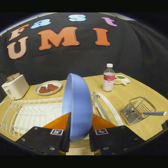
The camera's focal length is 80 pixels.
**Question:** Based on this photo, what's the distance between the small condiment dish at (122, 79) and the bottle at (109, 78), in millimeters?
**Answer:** Close to 220 millimeters.

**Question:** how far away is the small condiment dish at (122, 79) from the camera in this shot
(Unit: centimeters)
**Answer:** 53.0 centimeters from the camera.

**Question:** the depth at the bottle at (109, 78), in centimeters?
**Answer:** The bottle at (109, 78) sits about 38.1 centimeters away.

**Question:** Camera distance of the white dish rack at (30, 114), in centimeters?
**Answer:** Estimated at 27.1 centimeters.

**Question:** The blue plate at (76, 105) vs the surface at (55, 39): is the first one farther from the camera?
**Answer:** No

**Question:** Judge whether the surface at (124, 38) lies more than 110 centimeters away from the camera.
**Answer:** No

